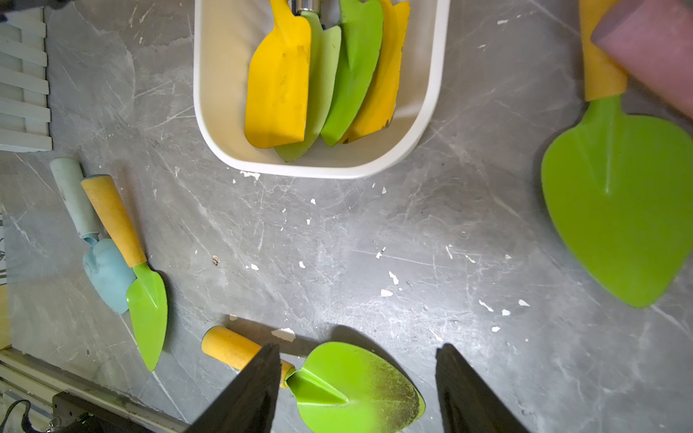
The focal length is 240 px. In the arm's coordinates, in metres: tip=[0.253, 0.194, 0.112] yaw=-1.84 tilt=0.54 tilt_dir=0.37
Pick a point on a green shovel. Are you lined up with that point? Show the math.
Green shovel: at (356, 386)
Spot straight below the gripper: (396, 280)
Gap right in the picture ≈ -0.027 m
Gap up in the picture ≈ -0.079 m
Picture right, in the arm's axes = (cos(yaw), sin(yaw)) = (cos(-1.84), sin(-1.84)) = (-0.266, -0.964)
Picture up, in the arm's axes = (-sin(yaw), cos(yaw)) = (0.964, -0.266)
Move = gap right · picture right + gap up · picture up = -0.027 · (-0.266, -0.964) + (-0.079) · (0.964, -0.266) = (-0.069, 0.047) m
New position = tip + move = (0.253, 0.194) + (-0.069, 0.047) = (0.184, 0.241) m
Distance to move = √((-0.069)² + 0.047²) = 0.083 m
Lined up (within 0.02 m)? 0.083 ≥ 0.02, so no
